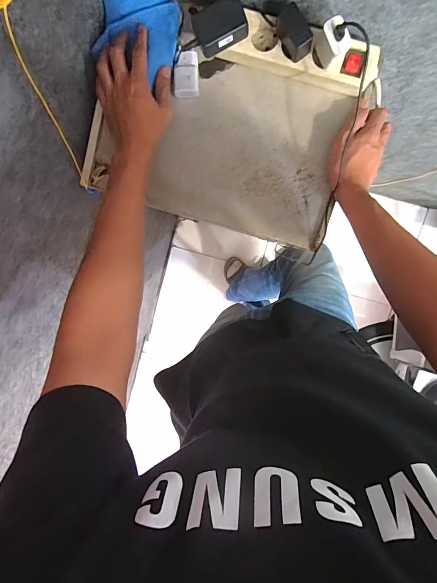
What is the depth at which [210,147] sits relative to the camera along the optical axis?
52.4cm

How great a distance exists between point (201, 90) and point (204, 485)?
514mm

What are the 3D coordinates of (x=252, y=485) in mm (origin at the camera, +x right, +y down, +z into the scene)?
(23, 129, 223)

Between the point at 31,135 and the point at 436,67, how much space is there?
1.876ft

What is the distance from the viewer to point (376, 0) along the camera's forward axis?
1.284ft

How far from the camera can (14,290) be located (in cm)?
47.4

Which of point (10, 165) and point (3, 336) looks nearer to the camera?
point (10, 165)

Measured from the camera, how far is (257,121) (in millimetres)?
505

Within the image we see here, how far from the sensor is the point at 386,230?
423 mm

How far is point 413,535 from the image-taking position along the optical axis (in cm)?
18.3

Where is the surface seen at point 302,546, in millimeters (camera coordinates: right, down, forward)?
(46, 139, 183)

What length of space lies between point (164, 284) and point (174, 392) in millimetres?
947

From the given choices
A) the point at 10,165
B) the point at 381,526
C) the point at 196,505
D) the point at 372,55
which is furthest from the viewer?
the point at 372,55

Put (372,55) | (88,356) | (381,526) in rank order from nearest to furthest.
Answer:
(381,526) < (88,356) < (372,55)

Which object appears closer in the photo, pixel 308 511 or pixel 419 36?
pixel 308 511

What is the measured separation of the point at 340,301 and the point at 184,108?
47.5 centimetres

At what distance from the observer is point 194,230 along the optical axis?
1407 millimetres

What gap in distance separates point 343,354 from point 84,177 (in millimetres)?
462

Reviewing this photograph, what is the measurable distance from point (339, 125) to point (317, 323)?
317 mm

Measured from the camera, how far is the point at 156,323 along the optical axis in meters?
1.501

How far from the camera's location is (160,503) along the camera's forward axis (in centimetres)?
22.3

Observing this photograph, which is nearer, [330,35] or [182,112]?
[330,35]

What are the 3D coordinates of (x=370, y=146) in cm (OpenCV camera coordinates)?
(21.7, -20.7, 47.1)
